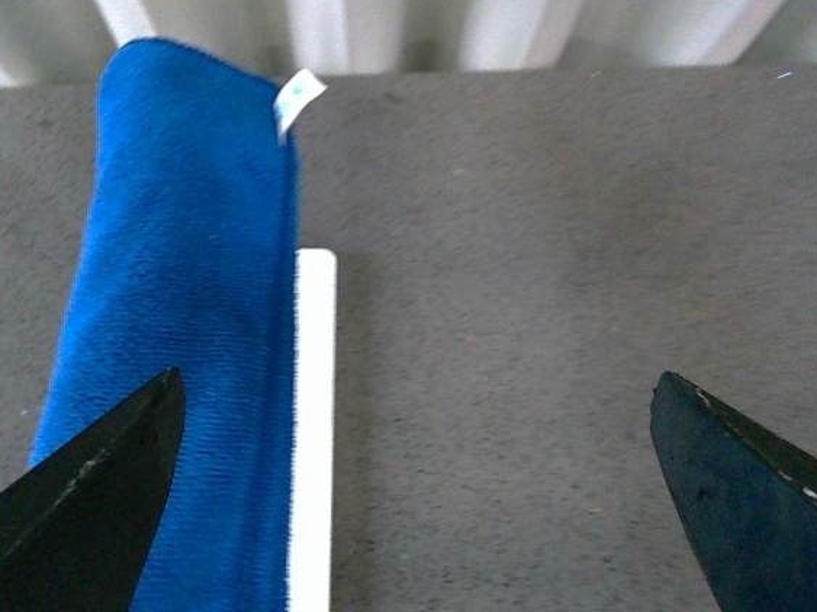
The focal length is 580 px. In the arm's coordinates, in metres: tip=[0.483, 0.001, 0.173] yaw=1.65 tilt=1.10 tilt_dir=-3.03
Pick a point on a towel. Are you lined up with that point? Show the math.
Towel: at (187, 293)
Going straight down, the gripper lands at: (387, 564)
Error right in the image ≈ -0.081 m
Error up in the image ≈ 0.080 m
Image right, in the arm's axes = (cos(yaw), sin(yaw)) = (cos(1.65), sin(1.65)) = (-0.079, 0.997)
Image up, in the arm's axes = (-sin(yaw), cos(yaw)) = (-0.997, -0.079)
Move = error right × image right + error up × image up = -0.081 × (-0.079, 0.997) + 0.080 × (-0.997, -0.079) = (-0.073, -0.087) m
Goal = tip + move = (0.483, 0.001) + (-0.073, -0.087) = (0.410, -0.086) m
Length of the move = √((-0.073)² + (-0.087)²) = 0.114 m
Lined up (within 0.02 m)? 0.114 ≥ 0.02, so no
